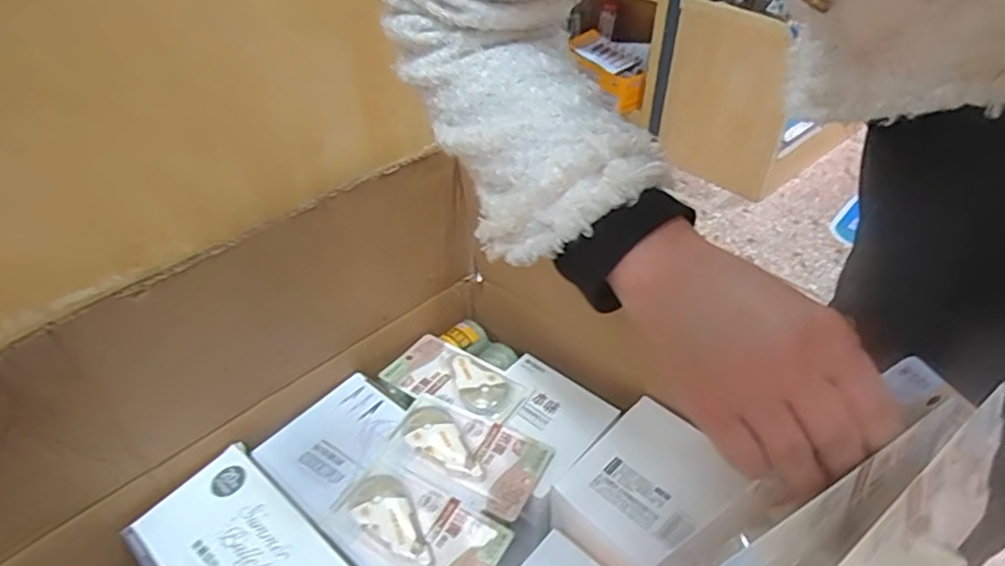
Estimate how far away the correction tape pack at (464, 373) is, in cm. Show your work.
Opposite edges: (400, 355), (514, 412)
Physical size ≈ 14.5 cm
Size in the image = √((514 - 400)² + (412 - 355)²) = 127 px
Focal length ≈ 620 px
Distance = focal length × physical size / size in the image = 620 × 14.5 / 127 = 70.8 cm
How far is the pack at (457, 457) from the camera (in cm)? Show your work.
Opposite edges: (401, 420), (534, 489)
Physical size ≈ 15.2 cm
Size in the image = √((534 - 401)² + (489 - 420)²) = 150 px
Distance = focal length × physical size / size in the image = 620 × 15.2 / 150 = 62.8 cm
